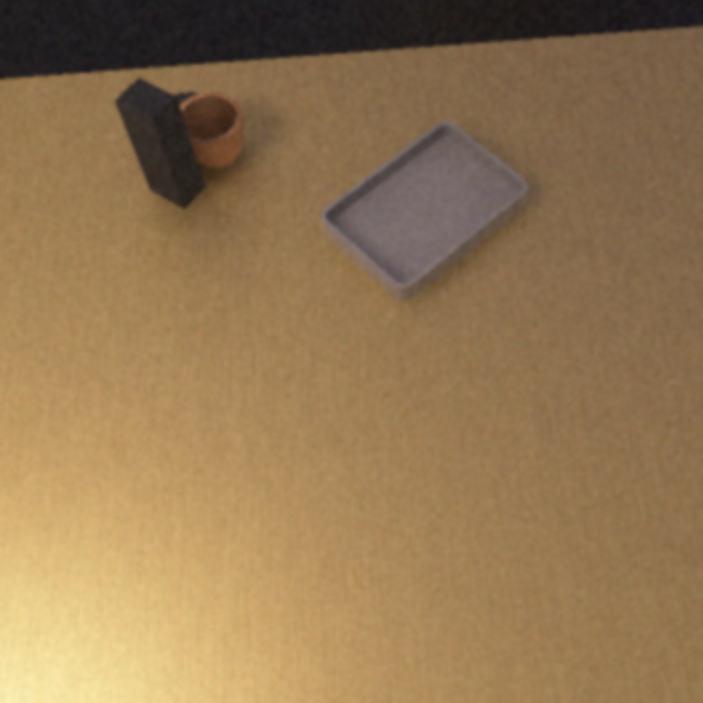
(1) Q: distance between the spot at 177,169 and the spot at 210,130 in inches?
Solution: roughly 3.4 in
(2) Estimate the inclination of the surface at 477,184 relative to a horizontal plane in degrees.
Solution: roughly 0 deg
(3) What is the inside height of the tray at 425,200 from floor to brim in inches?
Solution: roughly 0.7 in
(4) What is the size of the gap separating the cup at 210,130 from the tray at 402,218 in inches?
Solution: roughly 4.0 in
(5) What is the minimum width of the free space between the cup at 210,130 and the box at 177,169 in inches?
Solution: roughly 0.3 in
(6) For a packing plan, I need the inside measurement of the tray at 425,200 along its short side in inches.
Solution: roughly 4.0 in
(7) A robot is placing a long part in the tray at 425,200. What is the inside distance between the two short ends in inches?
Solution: roughly 5.8 in
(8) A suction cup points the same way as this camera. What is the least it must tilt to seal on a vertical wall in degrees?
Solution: roughly 61 deg
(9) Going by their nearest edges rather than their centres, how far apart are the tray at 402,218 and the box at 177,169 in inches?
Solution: roughly 4.6 in
